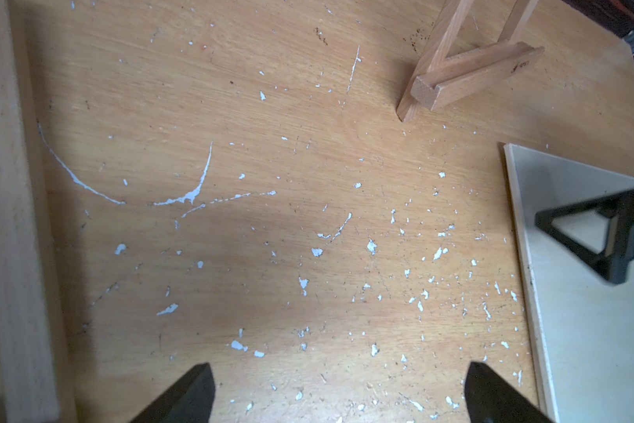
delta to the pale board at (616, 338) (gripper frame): 35.1 cm right; 17.4 cm down; 17.1 cm forward
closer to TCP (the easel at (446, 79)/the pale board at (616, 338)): easel
